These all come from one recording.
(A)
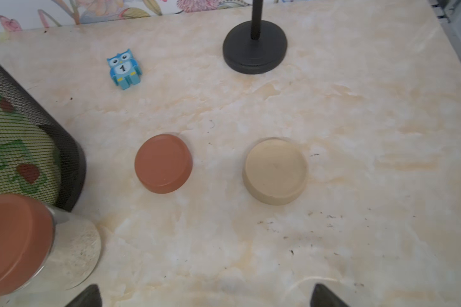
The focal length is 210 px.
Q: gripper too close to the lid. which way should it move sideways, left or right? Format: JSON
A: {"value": "right"}
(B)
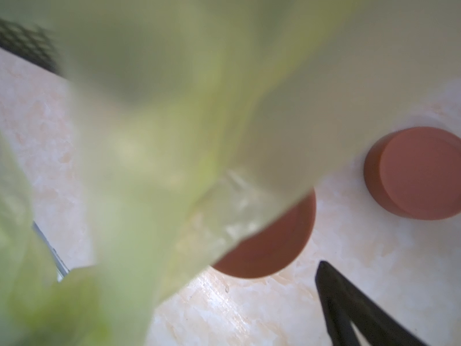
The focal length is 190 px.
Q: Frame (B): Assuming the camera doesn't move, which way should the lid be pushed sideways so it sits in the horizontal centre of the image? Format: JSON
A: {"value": "left"}
